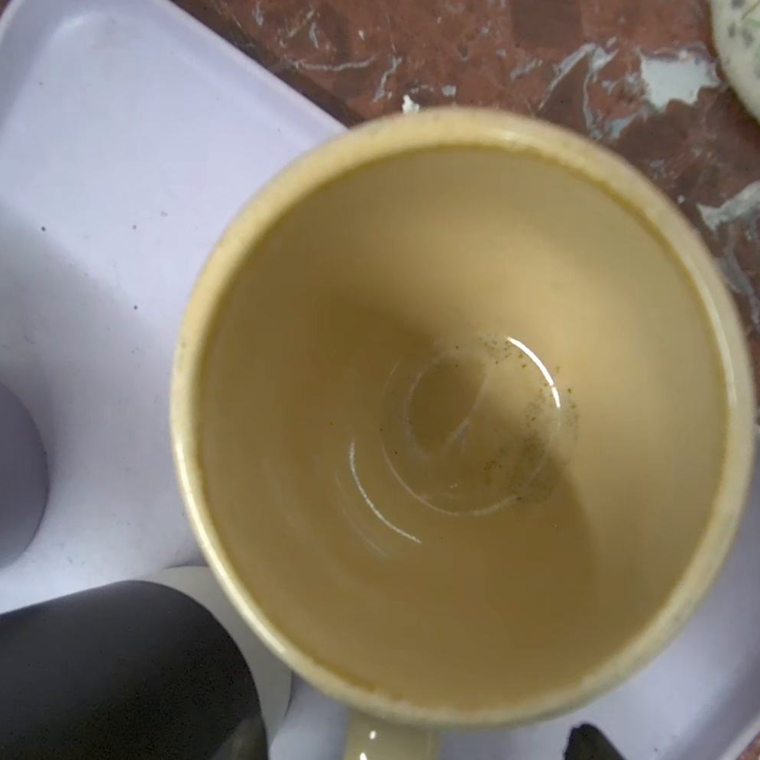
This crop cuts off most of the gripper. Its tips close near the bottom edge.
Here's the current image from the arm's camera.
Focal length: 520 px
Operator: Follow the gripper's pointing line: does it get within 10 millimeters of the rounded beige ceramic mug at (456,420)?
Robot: no
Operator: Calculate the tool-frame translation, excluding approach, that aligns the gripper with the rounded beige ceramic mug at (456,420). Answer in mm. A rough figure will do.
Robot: You'd move 12 millimeters to the right and 30 millimeters up.
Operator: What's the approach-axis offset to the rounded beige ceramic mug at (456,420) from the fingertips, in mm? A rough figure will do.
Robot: About 72 millimeters, forward only.
